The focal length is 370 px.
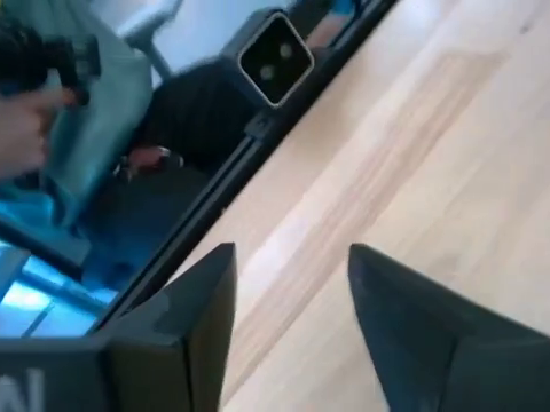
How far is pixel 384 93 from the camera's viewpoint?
0.215 metres

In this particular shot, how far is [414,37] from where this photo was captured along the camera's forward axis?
0.738 feet

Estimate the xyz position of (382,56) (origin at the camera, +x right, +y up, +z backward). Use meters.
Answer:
(0.066, 0.093, -0.232)

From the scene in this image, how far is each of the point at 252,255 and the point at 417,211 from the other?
0.090 metres

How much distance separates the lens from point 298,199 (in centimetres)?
21.1

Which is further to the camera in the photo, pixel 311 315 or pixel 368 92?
pixel 368 92

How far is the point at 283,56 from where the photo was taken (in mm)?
233

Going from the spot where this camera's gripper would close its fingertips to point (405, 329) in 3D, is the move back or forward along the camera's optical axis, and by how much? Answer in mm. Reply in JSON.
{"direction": "back", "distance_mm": 33}

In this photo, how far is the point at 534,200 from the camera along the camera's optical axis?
143 mm

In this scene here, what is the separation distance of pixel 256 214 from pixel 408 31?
0.481ft

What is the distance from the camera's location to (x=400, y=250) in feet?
0.533

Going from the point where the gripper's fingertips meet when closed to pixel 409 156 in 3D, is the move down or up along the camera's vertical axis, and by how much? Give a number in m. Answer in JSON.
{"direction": "up", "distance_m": 0.043}

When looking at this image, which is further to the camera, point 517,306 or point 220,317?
point 517,306

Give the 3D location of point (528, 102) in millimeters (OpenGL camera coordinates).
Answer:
(110, 45, -164)

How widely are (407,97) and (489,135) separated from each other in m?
0.052

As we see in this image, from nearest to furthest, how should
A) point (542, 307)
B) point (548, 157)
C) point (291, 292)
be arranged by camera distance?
point (542, 307) < point (548, 157) < point (291, 292)

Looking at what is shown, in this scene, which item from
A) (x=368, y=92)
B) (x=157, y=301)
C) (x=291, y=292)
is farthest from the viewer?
(x=368, y=92)

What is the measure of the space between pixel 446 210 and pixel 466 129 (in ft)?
0.139

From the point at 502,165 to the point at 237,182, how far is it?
15.3 centimetres

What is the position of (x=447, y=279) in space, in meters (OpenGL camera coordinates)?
(0.067, -0.029, -0.146)

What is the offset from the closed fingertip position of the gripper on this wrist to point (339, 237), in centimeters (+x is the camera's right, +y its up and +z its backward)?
(2.5, 0.3, -7.4)

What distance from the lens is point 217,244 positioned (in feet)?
0.760

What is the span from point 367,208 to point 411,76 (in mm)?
86

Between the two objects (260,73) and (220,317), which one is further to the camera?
(260,73)

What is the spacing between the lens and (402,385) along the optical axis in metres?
0.078

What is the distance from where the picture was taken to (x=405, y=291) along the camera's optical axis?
0.258 feet

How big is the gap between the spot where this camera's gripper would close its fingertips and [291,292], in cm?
7.6
